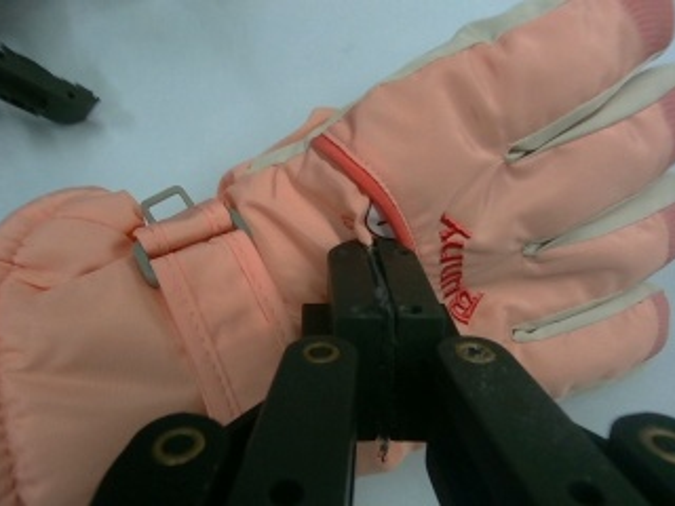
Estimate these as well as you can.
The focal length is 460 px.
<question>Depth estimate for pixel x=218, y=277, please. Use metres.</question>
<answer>0.106 meters.</answer>
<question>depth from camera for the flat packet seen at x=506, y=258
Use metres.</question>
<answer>Not in this picture.</answer>
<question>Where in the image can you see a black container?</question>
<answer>Can't see any black container.</answer>
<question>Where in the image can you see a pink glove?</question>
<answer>x=298, y=235</answer>
